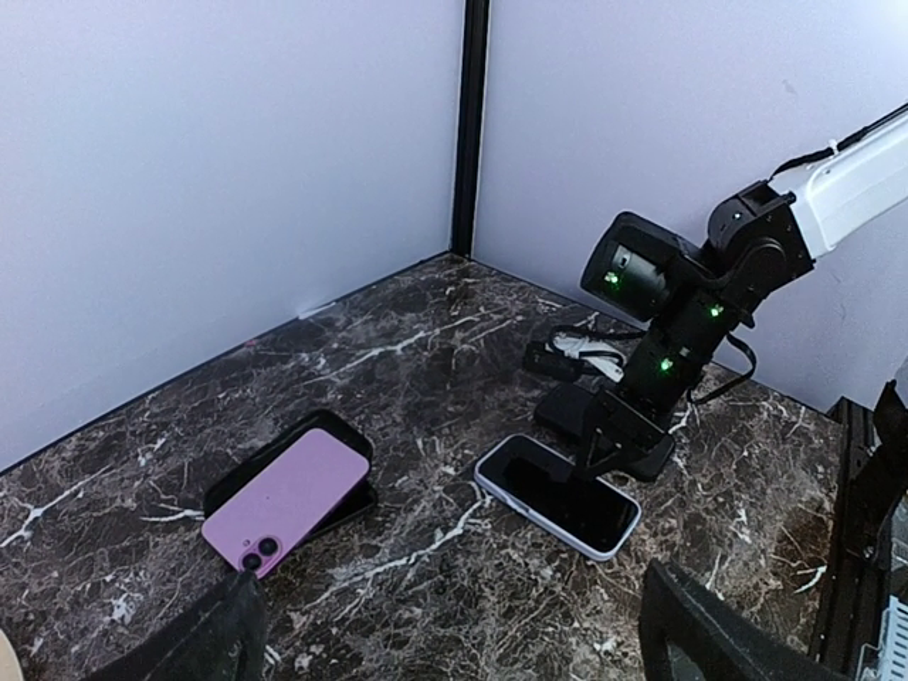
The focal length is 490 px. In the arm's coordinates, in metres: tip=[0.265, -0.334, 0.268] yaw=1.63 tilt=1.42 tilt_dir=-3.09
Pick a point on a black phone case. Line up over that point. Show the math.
Black phone case: at (361, 500)
Spot straight below the gripper: below the image
Error right in the image ≈ -0.066 m
Error up in the image ≈ 0.222 m
Image right, in the arm's axes = (cos(yaw), sin(yaw)) = (cos(1.63), sin(1.63)) = (-0.059, 0.998)
Image up, in the arm's axes = (-sin(yaw), cos(yaw)) = (-0.998, -0.059)
Move = error right × image right + error up × image up = -0.066 × (-0.059, 0.998) + 0.222 × (-0.998, -0.059) = (-0.218, -0.079) m
New position = tip + move = (0.265, -0.334) + (-0.218, -0.079) = (0.047, -0.413) m
Length of the move = √((-0.218)² + (-0.079)²) = 0.232 m
Lined up to begin with (within 0.02 m)? 0.232 ≥ 0.02, so no
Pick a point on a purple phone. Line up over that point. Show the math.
Purple phone: at (278, 507)
Spot straight below the gripper: below the image
Error right in the image ≈ -0.126 m
Error up in the image ≈ 0.183 m
Image right, in the arm's axes = (cos(yaw), sin(yaw)) = (cos(1.63), sin(1.63)) = (-0.059, 0.998)
Image up, in the arm's axes = (-sin(yaw), cos(yaw)) = (-0.998, -0.059)
Move = error right × image right + error up × image up = -0.126 × (-0.059, 0.998) + 0.183 × (-0.998, -0.059) = (-0.175, -0.137) m
New position = tip + move = (0.265, -0.334) + (-0.175, -0.137) = (0.090, -0.471) m
Length of the move = √((-0.175)² + (-0.137)²) = 0.222 m
Lined up to begin with (within 0.02 m)? 0.222 ≥ 0.02, so no
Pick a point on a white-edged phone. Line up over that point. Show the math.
White-edged phone: at (525, 474)
Spot straight below the gripper: below the image
Error right in the image ≈ 0.082 m
Error up in the image ≈ 0.253 m
Image right, in the arm's axes = (cos(yaw), sin(yaw)) = (cos(1.63), sin(1.63)) = (-0.059, 0.998)
Image up, in the arm's axes = (-sin(yaw), cos(yaw)) = (-0.998, -0.059)
Move = error right × image right + error up × image up = 0.082 × (-0.059, 0.998) + 0.253 × (-0.998, -0.059) = (-0.257, 0.067) m
New position = tip + move = (0.265, -0.334) + (-0.257, 0.067) = (0.008, -0.267) m
Length of the move = √((-0.257)² + 0.067²) = 0.266 m
Lined up to begin with (within 0.02 m)? 0.266 ≥ 0.02, so no
